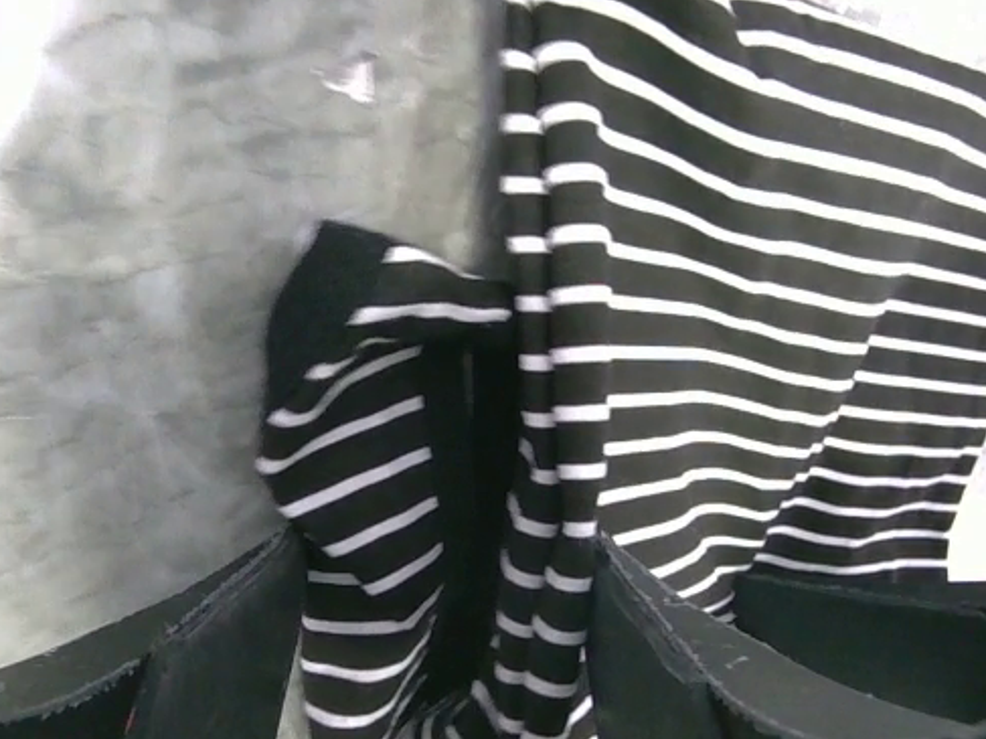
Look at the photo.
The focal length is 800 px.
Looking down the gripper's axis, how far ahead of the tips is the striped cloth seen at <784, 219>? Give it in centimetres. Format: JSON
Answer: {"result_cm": 7.1}
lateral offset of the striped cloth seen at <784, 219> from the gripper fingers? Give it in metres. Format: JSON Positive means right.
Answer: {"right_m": 0.075}
